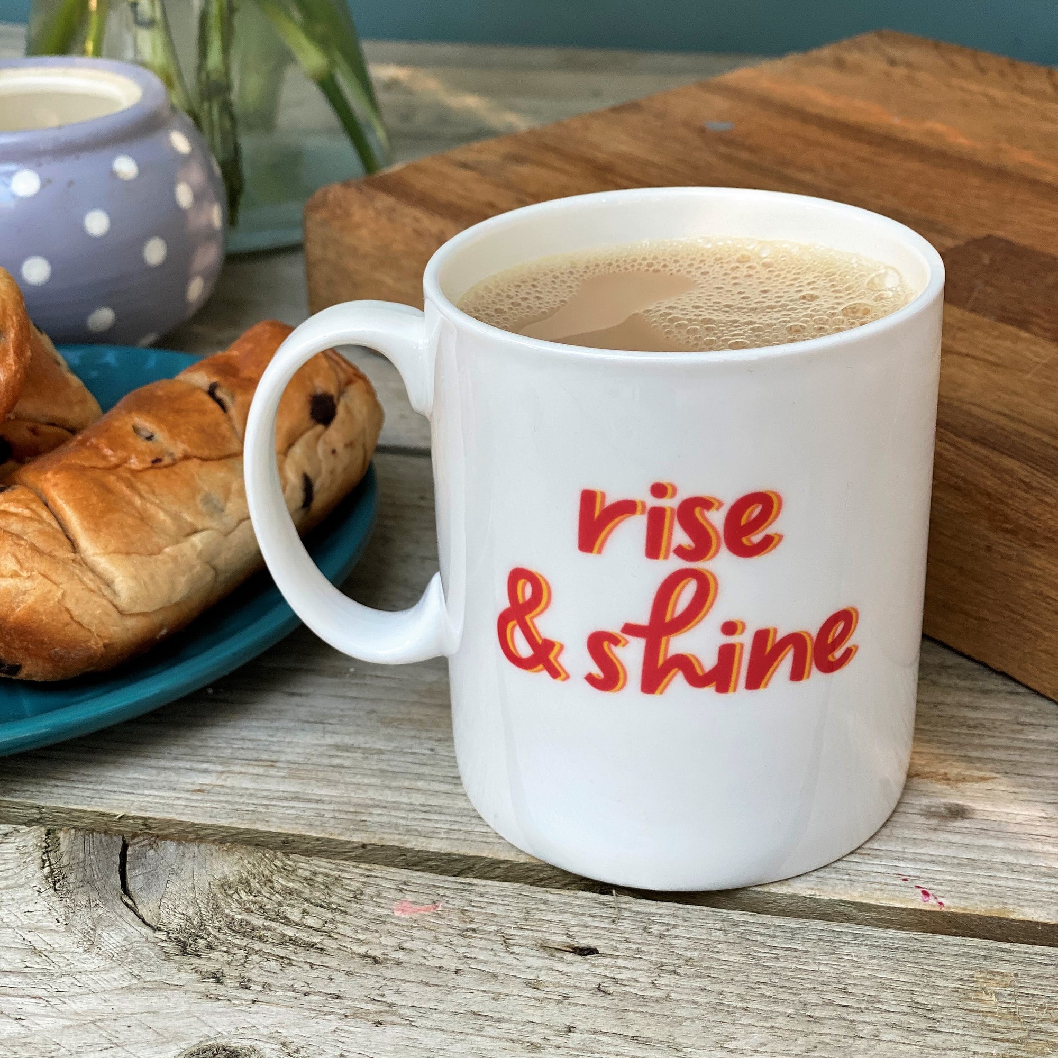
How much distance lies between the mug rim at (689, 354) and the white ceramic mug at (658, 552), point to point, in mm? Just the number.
32
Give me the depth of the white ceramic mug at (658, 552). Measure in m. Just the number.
0.317
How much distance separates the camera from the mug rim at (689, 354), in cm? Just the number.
30.5
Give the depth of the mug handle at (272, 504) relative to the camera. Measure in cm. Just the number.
35.4
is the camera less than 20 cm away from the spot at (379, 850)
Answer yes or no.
No
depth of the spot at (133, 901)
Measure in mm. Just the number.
357
